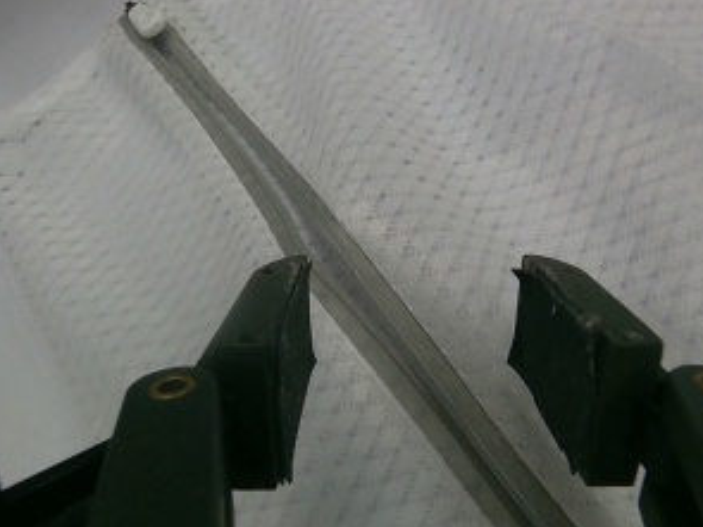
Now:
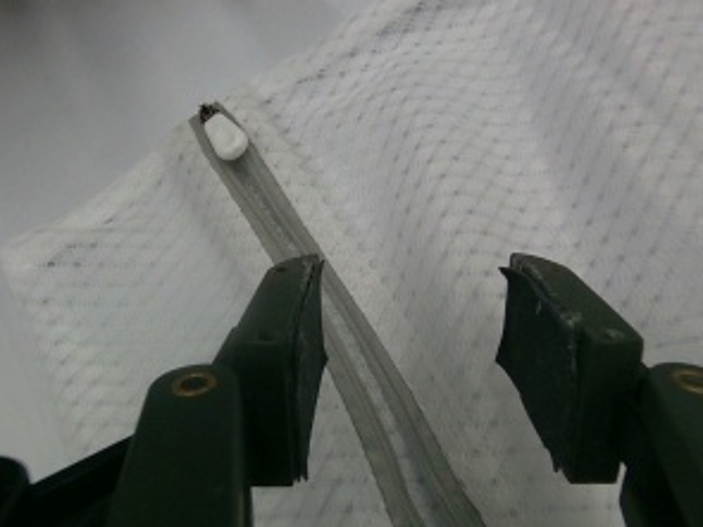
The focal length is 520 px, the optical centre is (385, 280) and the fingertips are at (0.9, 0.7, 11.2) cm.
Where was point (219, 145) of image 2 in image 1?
[140, 24]
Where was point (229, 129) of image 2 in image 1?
[148, 11]
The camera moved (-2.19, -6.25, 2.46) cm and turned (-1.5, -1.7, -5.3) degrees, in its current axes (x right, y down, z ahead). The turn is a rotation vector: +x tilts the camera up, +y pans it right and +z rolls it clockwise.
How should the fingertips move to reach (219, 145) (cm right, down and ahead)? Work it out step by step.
In image 1: (140, 24)
Lens distortion: small
Without the rotation = (140, 24) rotated by (1.5, 1.7, 5.3) degrees = (181, -11)
Shift in y = -11 − 145 = -156 px
Pixels from centre = -11 − 280 = -291 px
Depth = (focal length × move down − pixels from centre × move ahead) ÷ shift = (520 × (-6.25) − (-291) × 2.46) ÷ (-156) = (-3250 − (-715.86)) ÷ (-156) = -2534.14 ÷ (-156) = 16.2 cm
Right of the camera = (x − centre x) × depth ÷ focal length = (219 − 385) × 16.2 ÷ 520 = -5.2 cm
Down from the camera = (y − centre y) × depth ÷ focal length = (145 − 280) × 16.2 ÷ 520 = -4.2 cm
Offset = (right, down, depth) − fingertips = (-5.2, -4.2, 16.2) − (0.9, 0.7, 11.2) = (-6.1, -4.9, 5.0) cm
If I closed now, would that point be between the fingertips? no
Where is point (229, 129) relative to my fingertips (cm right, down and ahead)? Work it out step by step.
In image 1: (148, 11)
Lens distortion: small
Without the rotation = (148, 11) rotated by (1.5, 1.7, 5.3) degrees = (189, -23)
Shift in y = -23 − 129 = -152 px
Pixels from centre = -23 − 280 = -303 px
Depth = (focal length × move down − pixels from centre × move ahead) ÷ shift = (520 × (-6.25) − (-303) × 2.46) ÷ (-152) = (-3250 − (-745.38)) ÷ (-152) = -2504.62 ÷ (-152) = 16.5 cm
Right of the camera = (x − centre x) × depth ÷ focal length = (229 − 385) × 16.5 ÷ 520 = -5.0 cm
Down from the camera = (y − centre y) × depth ÷ focal length = (129 − 280) × 16.5 ÷ 520 = -4.8 cm
Offset = (right, down, depth) − fingertips = (-5.0, -4.8, 16.5) − (0.9, 0.7, 11.2) = (-5.9, -5.5, 5.3) cm
If I closed now, would that point be between the fingertips? no
